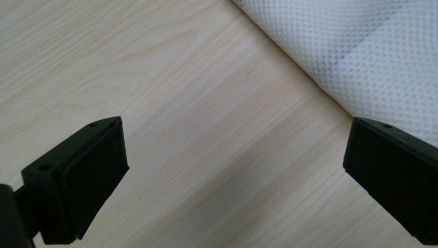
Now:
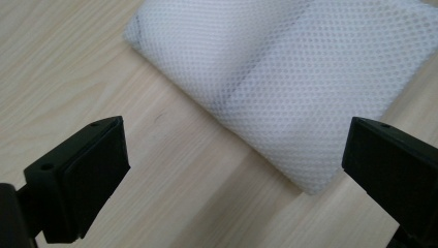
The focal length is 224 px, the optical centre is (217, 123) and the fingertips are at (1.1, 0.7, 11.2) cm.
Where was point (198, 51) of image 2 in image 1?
[306, 12]
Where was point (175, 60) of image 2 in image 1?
[277, 20]
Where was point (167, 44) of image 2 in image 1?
[272, 3]
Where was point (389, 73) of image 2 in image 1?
out of view
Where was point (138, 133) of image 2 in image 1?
[229, 85]
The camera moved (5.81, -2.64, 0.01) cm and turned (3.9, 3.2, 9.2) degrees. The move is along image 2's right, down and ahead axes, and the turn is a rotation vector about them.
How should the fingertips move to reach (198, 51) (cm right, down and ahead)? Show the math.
Match in image 1: (306, 12)
Lens distortion: small
Corrected for the turn = (306, 12) rotated by (-3.9, -3.2, -9.2) degrees = (273, 21)
Shift in x = 273 - 198 = 75 px
Pixels from centre = 273 - 217 = 56 px
Depth = (focal length * move right - pixels from centre * move ahead) / shift = (224 * 5.81 - 56 * 0.01) / 75 = (1301.44 - 0.56) / 75 = 1300.88 / 75 = 17.3 cm
Right of the camera = (x - centre x) * depth / focal length = (198 - 217) * 17.3 / 224 = -1.5 cm
Down from the camera = (y - centre y) * depth / focal length = (51 - 123) * 17.3 / 224 = -5.6 cm
Offset = (right, down, depth) - fingertips = (-1.5, -5.6, 17.3) - (1.1, 0.7, 11.2) = (-2.6, -6.3, 6.1) cm
Between the fingers? no
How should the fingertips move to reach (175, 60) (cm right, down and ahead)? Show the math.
Match in image 1: (277, 20)
Lens distortion: small
Corrected for the turn = (277, 20) rotated by (-3.9, -3.2, -9.2) degrees = (247, 32)
Shift in x = 247 - 175 = 72 px
Pixels from centre = 247 - 217 = 30 px
Depth = (focal length * move right - pixels from centre * move ahead) / shift = (224 * 5.81 - 30 * 0.01) / 72 = (1301.44 - 0.3) / 72 = 1301.14 / 72 = 18.1 cm
Right of the camera = (x - centre x) * depth / focal length = (175 - 217) * 18.1 / 224 = -3.4 cm
Down from the camera = (y - centre y) * depth / focal length = (60 - 123) * 18.1 / 224 = -5.1 cm
Offset = (right, down, depth) - fingertips = (-3.4, -5.1, 18.1) - (1.1, 0.7, 11.2) = (-4.5, -5.8, 6.9) cm
Between the fingers? no
